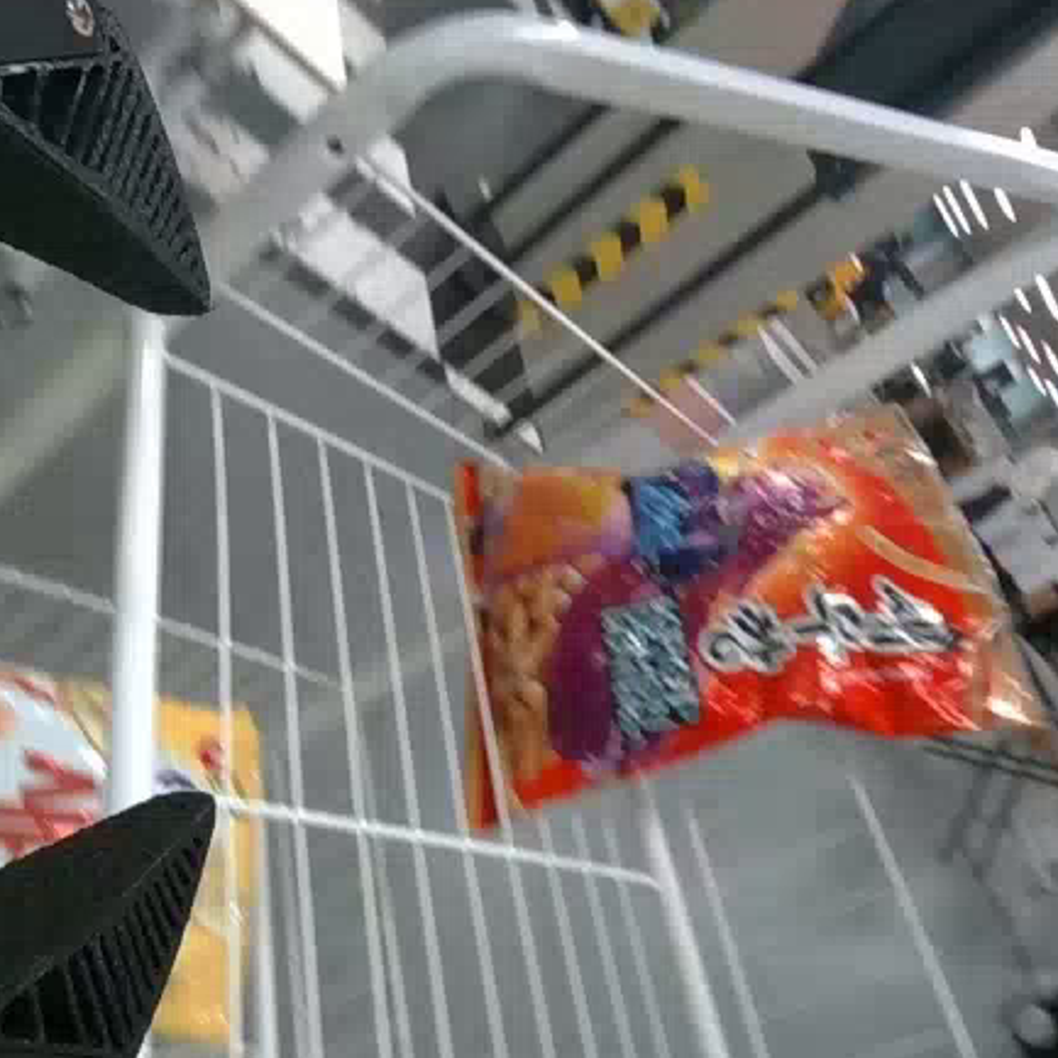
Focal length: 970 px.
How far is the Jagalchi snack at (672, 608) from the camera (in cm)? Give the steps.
Actual size: about 20.5 cm
Edges: (479, 645), (981, 551)
Size in the image = sqrt((981 - 479)^2 + (645 - 551)^2) = 511 px
Distance from the camera = focal length * actual size / size in the image = 970 * 20.5 / 511 = 38.9 cm
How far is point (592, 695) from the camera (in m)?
0.363
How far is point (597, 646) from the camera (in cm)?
37.0
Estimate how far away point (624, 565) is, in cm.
38.3
